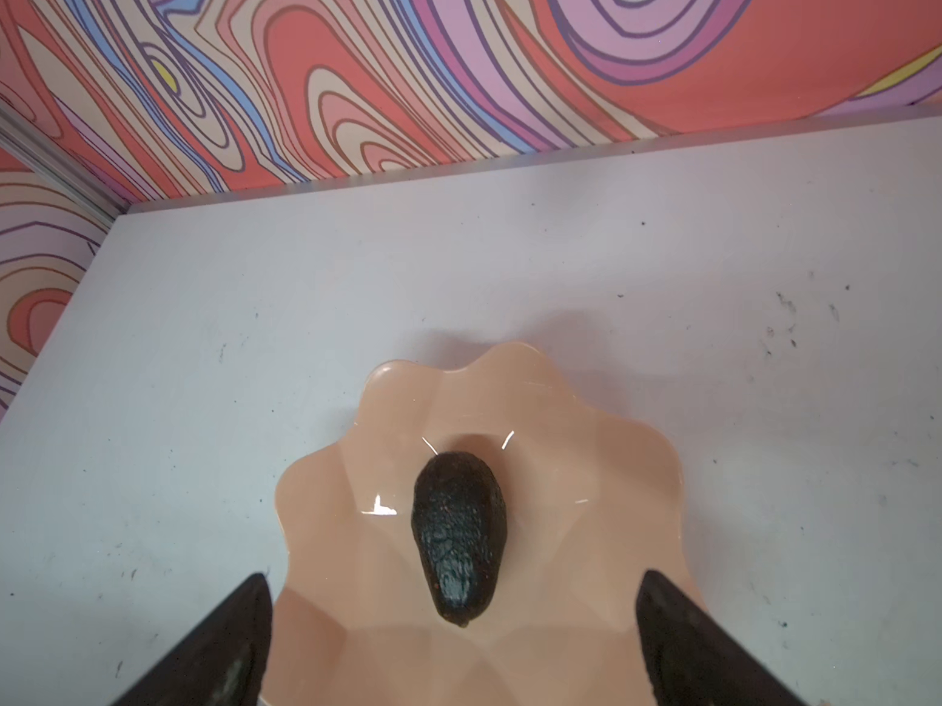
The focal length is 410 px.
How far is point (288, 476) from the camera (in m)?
0.270
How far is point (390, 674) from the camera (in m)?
0.245
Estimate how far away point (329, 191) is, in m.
0.488
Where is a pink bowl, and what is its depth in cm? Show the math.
Pixel: (613, 454)
Edges: (284, 534), (682, 534)
Size in pixels = 682 - 284 = 398 px
True size: about 23.4 cm
Depth = focal length * true size / size in pixels = 410 * 23.4 / 398 = 24.1 cm
